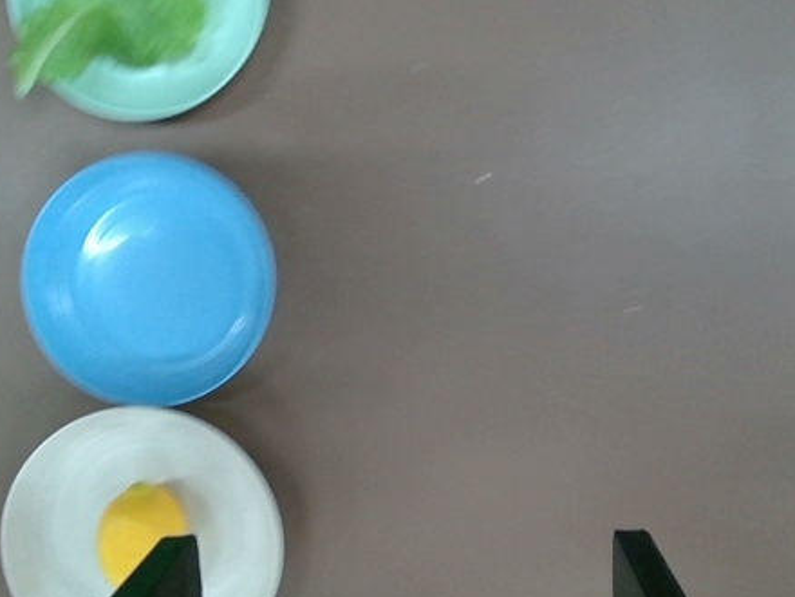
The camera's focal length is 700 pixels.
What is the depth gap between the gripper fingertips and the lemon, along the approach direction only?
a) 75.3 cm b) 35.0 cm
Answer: b
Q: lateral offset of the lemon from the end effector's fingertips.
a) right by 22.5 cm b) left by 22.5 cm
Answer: b
